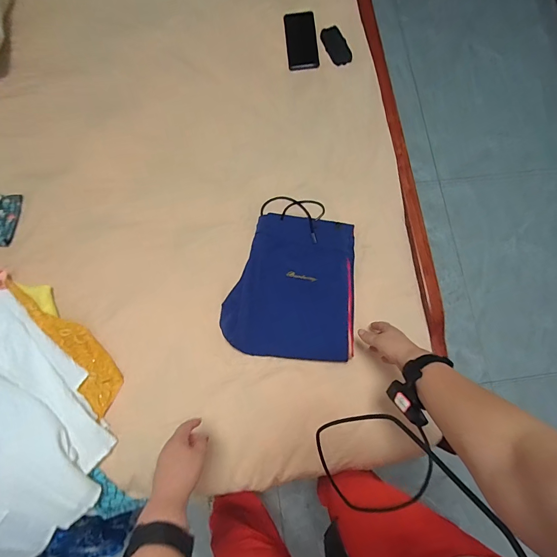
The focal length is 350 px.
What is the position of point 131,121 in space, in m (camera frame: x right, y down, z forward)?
(-0.365, -0.390, 0.861)

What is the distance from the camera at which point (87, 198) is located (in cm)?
78.8

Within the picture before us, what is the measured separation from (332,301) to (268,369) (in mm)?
193

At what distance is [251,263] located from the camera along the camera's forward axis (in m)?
0.753

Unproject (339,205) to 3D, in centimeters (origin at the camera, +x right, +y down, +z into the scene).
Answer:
(14.0, -16.8, 80.2)

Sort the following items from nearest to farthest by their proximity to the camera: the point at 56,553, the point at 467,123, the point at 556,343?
the point at 56,553
the point at 556,343
the point at 467,123

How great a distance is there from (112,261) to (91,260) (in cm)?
4.5

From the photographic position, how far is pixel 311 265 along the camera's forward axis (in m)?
0.739

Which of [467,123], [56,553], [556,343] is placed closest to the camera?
[56,553]

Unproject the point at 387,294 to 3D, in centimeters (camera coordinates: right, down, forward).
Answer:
(24.3, 3.5, 77.3)

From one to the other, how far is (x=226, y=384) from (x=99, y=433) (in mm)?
250

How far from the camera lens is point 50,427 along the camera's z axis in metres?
0.625

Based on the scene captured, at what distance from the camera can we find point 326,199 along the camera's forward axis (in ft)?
2.649

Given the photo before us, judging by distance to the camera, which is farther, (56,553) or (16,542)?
(56,553)

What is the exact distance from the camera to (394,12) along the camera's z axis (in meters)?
1.595

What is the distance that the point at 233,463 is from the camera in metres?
0.689

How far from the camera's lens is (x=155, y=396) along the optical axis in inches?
27.79

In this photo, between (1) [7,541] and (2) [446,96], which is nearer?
(1) [7,541]

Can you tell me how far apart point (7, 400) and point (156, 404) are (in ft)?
0.833

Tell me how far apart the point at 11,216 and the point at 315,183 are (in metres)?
0.704

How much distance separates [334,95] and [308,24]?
0.209 meters

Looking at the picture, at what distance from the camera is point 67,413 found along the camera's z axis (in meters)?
0.649

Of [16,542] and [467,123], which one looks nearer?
[16,542]
